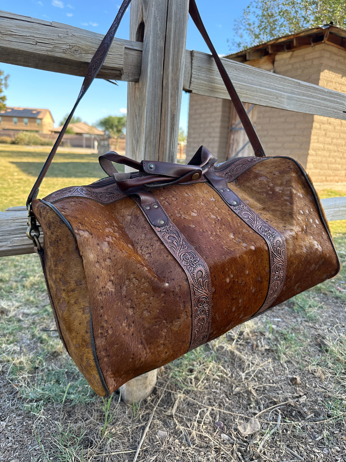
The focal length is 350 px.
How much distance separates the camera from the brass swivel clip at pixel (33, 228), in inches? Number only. 19.6
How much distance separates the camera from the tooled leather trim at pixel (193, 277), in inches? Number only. 19.5
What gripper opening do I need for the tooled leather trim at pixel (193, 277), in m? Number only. 0.032
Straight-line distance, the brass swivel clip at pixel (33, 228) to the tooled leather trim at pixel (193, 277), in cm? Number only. 23.6
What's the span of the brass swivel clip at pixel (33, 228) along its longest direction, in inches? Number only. 2.7
